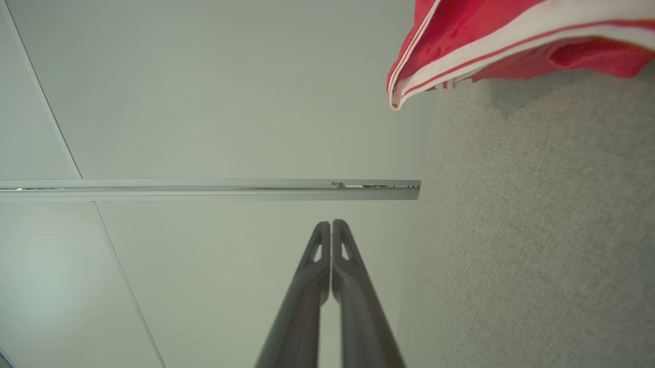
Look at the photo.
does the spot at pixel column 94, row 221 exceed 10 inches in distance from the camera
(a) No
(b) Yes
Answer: b
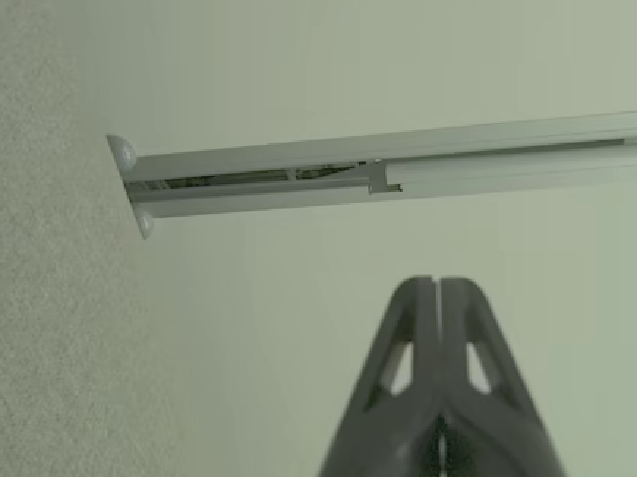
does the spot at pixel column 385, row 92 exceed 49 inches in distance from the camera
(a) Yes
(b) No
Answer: b
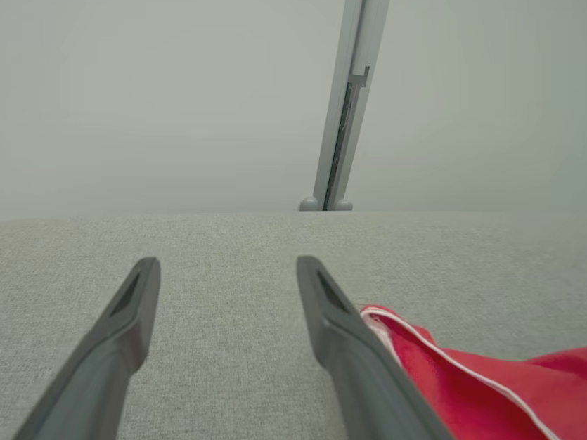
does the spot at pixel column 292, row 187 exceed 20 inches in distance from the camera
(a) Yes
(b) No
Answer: a
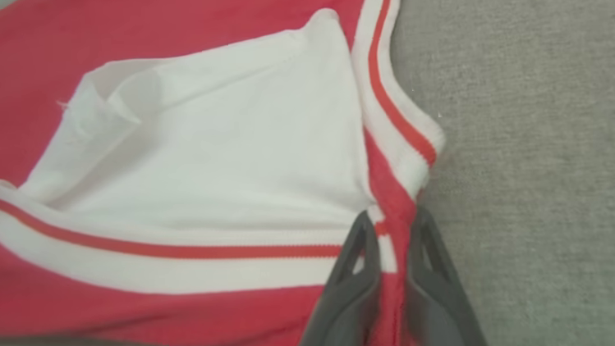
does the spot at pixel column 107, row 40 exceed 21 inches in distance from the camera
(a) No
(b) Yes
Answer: a
